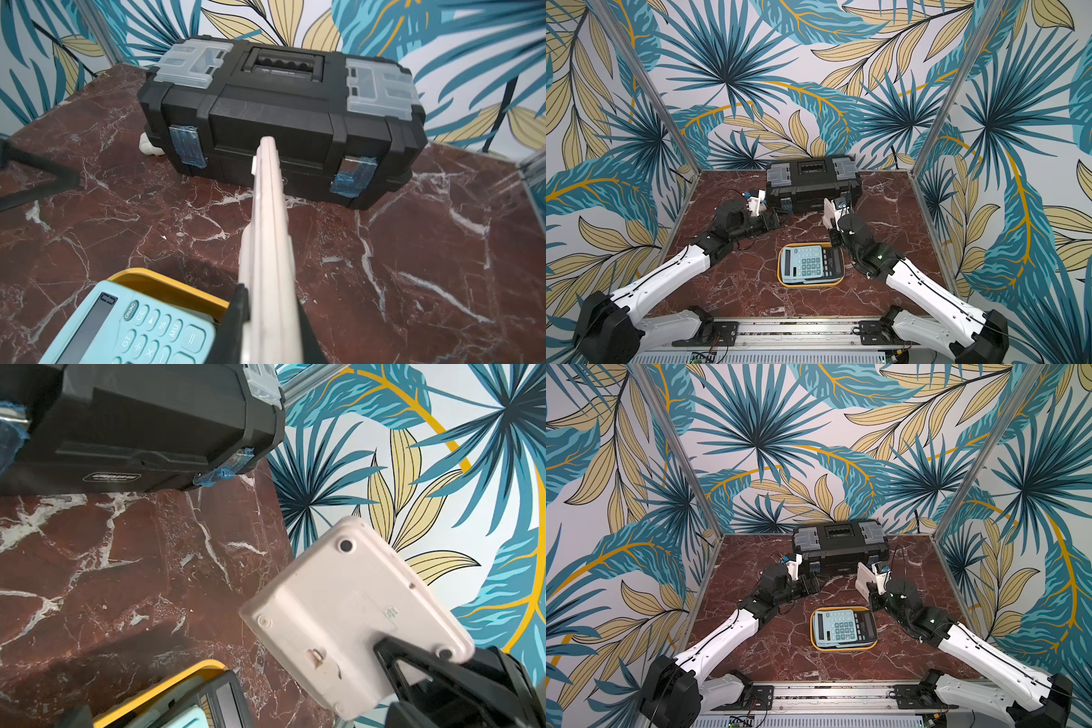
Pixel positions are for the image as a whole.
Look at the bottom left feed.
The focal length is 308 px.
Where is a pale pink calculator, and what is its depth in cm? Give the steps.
Pixel: (347, 616)
Edge pixels: (298, 683), (418, 577)
Apparent size = sqrt((418 - 298)^2 + (683 - 577)^2) = 160 px
Physical size ≈ 12.0 cm
Depth = focal length * physical size / apparent size = 308 * 12.0 / 160 = 23.1 cm
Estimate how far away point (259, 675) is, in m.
0.494
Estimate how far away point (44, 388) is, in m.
0.155
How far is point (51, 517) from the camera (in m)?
0.297
